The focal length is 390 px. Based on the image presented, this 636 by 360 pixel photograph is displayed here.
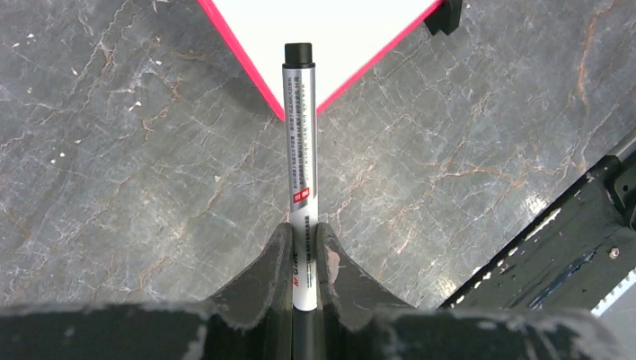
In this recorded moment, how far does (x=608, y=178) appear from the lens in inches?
14.75

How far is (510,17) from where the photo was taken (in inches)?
12.88

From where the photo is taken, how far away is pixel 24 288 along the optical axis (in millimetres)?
261

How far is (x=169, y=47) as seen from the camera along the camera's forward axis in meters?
0.264

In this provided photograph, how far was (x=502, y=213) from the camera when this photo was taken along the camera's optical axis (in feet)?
1.151

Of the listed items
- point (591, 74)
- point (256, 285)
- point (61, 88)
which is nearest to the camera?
point (256, 285)

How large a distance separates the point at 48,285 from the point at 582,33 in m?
0.477

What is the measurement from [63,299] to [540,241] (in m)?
0.401

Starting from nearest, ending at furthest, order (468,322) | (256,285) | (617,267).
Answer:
(468,322)
(256,285)
(617,267)

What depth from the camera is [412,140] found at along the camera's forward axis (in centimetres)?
31.9

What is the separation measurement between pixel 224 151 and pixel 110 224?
0.095 metres

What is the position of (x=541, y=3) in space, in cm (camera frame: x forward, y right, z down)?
(33.2, 19.0, -15.0)

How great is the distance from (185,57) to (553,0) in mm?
310

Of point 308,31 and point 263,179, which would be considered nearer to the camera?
point 308,31

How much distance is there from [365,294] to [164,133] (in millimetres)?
231

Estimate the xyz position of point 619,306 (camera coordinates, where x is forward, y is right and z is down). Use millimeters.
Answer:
(400, 308, 130)

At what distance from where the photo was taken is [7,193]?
25.1 cm

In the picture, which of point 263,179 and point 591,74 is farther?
point 591,74

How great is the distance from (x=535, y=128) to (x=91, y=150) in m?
0.360

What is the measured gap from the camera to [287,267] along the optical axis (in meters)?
0.100

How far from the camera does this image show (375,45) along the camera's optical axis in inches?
10.98

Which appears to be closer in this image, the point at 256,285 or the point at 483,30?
the point at 256,285

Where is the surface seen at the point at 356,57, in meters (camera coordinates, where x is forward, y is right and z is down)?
(0.276, 0.027, -0.087)
